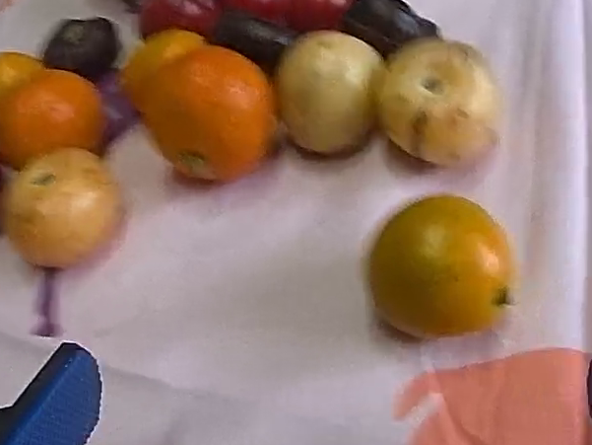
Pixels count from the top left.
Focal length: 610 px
Question: the orange located at x=209, y=111, width
Answer: about 1.7 inches

Question: the depth at the orange located at x=209, y=111?
Answer: about 7.4 inches

